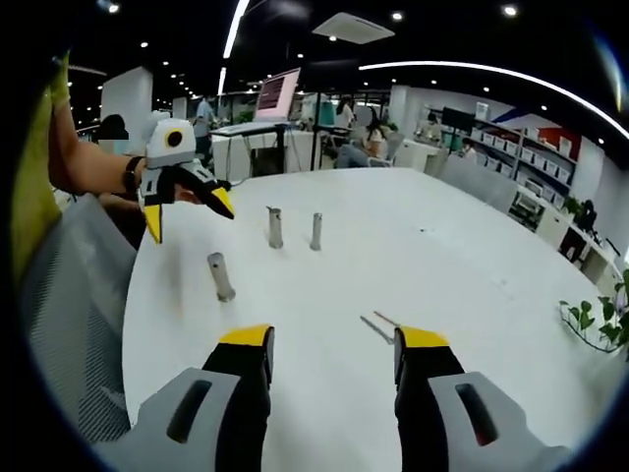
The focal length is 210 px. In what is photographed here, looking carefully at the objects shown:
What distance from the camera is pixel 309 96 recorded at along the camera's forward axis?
207.5 centimetres

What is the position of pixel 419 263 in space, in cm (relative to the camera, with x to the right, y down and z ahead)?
(16.2, 4.4, 33.8)

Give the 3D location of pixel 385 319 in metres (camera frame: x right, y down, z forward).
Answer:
(0.073, 0.100, 0.237)

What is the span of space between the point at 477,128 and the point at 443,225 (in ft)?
17.34

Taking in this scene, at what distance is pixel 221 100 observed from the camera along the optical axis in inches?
166.34

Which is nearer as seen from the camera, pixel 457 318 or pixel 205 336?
pixel 205 336

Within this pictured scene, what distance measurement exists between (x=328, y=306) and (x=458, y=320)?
185mm

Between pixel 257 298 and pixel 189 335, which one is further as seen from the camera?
pixel 257 298

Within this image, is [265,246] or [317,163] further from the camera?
[317,163]

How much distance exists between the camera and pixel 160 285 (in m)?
0.23

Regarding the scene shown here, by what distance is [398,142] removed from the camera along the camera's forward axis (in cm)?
213.7

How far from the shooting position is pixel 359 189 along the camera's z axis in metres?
0.63

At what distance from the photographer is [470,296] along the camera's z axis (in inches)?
10.65

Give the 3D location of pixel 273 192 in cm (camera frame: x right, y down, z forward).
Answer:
(-14.5, -12.6, 55.1)

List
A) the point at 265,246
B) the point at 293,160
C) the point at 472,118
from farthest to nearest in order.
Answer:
the point at 472,118 > the point at 293,160 > the point at 265,246

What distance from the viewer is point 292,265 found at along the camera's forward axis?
0.31 metres

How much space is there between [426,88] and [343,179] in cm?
595.1

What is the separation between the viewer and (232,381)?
0.183ft

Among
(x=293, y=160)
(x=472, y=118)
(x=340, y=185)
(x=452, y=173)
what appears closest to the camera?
(x=340, y=185)

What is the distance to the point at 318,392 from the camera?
155mm

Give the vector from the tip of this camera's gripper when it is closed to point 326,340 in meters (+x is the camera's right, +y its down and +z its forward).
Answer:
(-0.004, 0.050, 0.082)

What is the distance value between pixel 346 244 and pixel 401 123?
605.3 cm

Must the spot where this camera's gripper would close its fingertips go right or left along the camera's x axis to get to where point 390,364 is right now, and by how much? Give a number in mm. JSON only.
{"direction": "right", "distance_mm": 64}

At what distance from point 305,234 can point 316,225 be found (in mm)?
65

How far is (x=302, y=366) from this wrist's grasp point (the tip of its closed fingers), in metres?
0.09

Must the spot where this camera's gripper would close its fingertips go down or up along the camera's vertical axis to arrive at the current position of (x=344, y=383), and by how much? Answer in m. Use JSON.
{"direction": "down", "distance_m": 0.079}

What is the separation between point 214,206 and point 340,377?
0.785 ft
